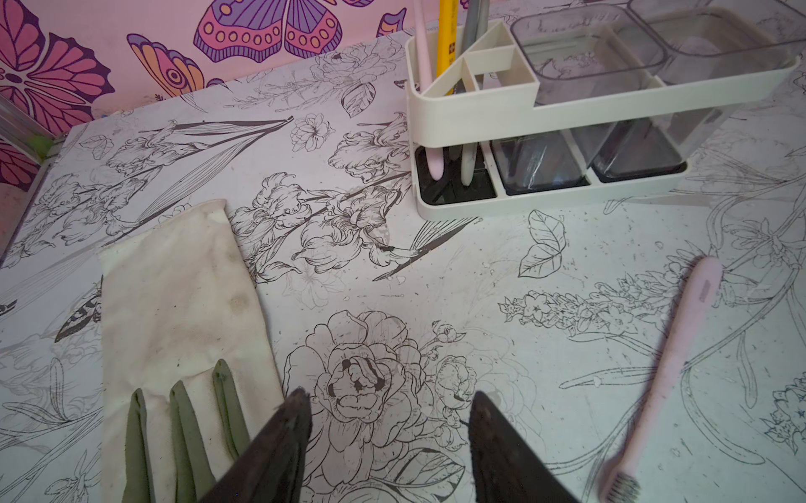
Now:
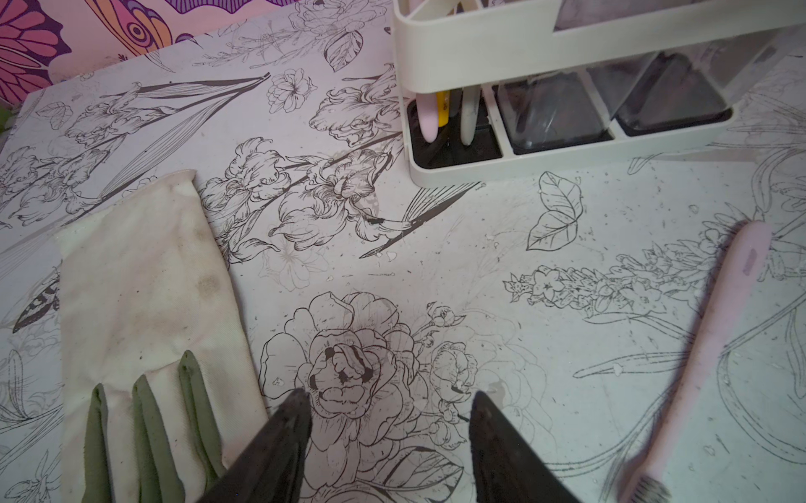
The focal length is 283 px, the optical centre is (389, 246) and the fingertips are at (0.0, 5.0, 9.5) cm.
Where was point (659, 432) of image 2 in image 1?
[632, 436]
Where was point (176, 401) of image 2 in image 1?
[210, 404]
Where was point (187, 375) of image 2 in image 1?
[220, 381]
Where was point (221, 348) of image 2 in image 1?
[250, 357]
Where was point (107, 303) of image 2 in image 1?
[145, 316]
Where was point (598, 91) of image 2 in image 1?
[577, 143]
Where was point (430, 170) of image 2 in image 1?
[435, 206]
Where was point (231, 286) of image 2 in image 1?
[258, 303]
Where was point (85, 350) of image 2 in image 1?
[126, 358]
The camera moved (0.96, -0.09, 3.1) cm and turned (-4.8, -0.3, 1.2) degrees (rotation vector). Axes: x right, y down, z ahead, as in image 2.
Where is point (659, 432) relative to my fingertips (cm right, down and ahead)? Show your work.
Match in image 1: (632, 436)
Lens distortion: small
With the camera's turn undone = (632, 436) rotated by (4.8, 0.3, -1.2) degrees = (626, 399)
Disparity in x = 626 - 659 = -33 px
Pixels from centre = 626 - 389 = 237 px
Depth = (focal length · move right - pixels from centre · move ahead) / disparity = (283 · 0.96 - 237 · 3.1) / (-33) = (271.68 - 734.7) / (-33) = -463.02 / (-33) = 14.0 cm
Right of the camera ≈ 13.4 cm
Down from the camera ≈ 8.7 cm
Offset = (right, down, depth) - fingertips = (13.4, 8.7, 14.0) - (0.0, 5.0, 9.5) = (13.4, 3.7, 4.5) cm
Would the fingertips close on that exact spot? no
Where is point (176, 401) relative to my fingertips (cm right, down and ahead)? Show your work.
Match in image 1: (210, 404)
Lens distortion: small
With the camera's turn undone = (210, 404) rotated by (4.8, 0.3, -1.2) degrees = (222, 377)
Disparity in x = 222 - 176 = 46 px
Pixels from centre = 222 - 389 = -167 px
Depth = (focal length · move right - pixels from centre · move ahead) / disparity = (283 · 0.96 - (-167) · 3.1) / 46 = (271.68 - (-517.7)) / 46 = 789.38 / 46 = 17.2 cm
Right of the camera ≈ -13.0 cm
Down from the camera ≈ 8.9 cm
Offset = (right, down, depth) - fingertips = (-13.0, 8.9, 17.2) - (0.0, 5.0, 9.5) = (-13.0, 3.9, 7.7) cm
Would the fingertips close on that exact spot? no
